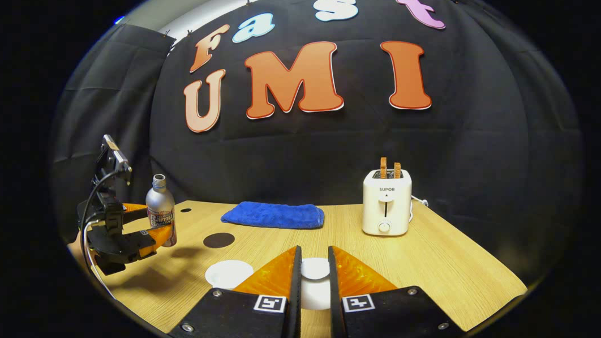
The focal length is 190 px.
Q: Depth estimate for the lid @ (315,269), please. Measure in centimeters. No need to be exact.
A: About 12 centimeters
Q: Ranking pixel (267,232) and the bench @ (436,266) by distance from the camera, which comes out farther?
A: Pixel (267,232)
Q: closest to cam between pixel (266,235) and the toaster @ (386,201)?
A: The toaster @ (386,201)
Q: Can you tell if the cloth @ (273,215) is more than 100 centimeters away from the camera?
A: Nope
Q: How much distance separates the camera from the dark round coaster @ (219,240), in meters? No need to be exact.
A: About 0.44 meters
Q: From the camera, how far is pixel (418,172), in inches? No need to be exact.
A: About 21 inches
